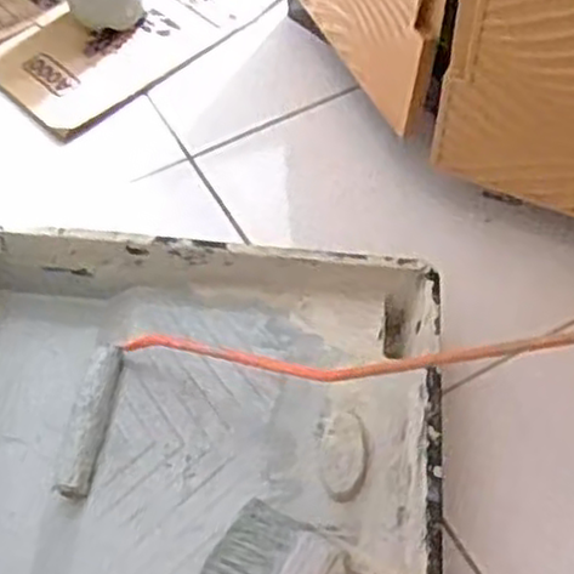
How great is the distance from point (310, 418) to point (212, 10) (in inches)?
18.50

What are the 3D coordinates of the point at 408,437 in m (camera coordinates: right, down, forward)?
(0.077, 0.096, 0.568)

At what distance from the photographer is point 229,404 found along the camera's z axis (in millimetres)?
587

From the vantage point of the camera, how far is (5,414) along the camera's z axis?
1.960 feet

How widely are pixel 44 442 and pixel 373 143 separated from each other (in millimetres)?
366

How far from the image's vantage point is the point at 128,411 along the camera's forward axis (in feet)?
1.94

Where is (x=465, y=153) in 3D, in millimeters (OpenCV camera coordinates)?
(133, -100, 651)

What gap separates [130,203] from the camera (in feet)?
2.38

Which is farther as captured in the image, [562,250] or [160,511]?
[562,250]

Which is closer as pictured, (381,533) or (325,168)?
(381,533)

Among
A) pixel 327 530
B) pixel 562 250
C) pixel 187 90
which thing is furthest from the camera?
pixel 187 90

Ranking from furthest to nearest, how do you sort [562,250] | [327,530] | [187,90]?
1. [187,90]
2. [562,250]
3. [327,530]

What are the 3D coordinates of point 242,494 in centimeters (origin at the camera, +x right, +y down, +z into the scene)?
(-2.8, 12.8, 54.6)

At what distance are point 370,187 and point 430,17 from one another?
0.540 feet

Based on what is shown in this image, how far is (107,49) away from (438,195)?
34.8 cm

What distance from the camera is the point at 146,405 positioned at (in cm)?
59.2

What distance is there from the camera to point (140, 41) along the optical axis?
0.83 m

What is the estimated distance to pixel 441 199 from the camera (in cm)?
73.2

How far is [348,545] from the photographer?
526 mm

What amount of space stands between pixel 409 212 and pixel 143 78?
28.2 cm

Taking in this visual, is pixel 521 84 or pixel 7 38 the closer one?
pixel 521 84

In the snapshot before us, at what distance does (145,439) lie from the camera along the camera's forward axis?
0.58m

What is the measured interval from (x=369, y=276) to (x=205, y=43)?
0.35 m
